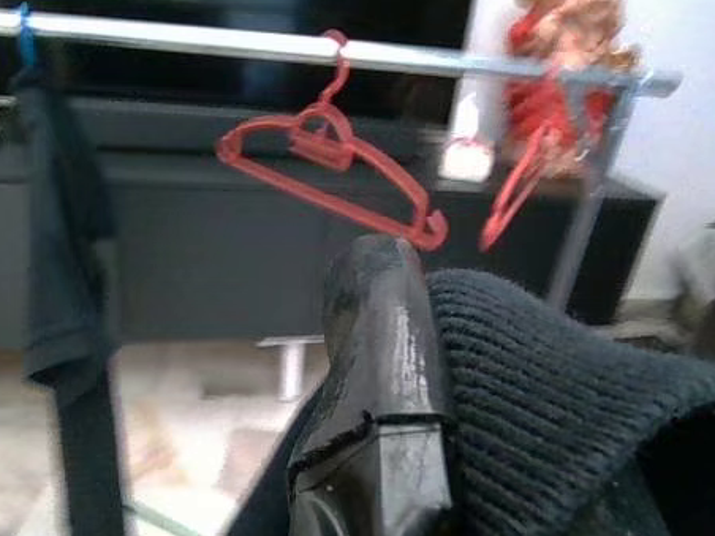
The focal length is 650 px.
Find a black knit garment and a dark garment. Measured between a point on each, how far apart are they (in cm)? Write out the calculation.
Black knit garment: pixel (562, 405), depth ≈ 6.5 cm
Dark garment: pixel (70, 347), depth ≈ 66.3 cm
Gap across the image ≈ 31.3 cm
Depth gap = 66.3 − 6.5 = 59.8 cm
Total distance = √(gap across the image² + depth gap²) = √(31.3² + 59.8²) = 67.5 cm
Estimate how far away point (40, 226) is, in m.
0.645
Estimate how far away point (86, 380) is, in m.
0.715
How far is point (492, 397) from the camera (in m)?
0.067
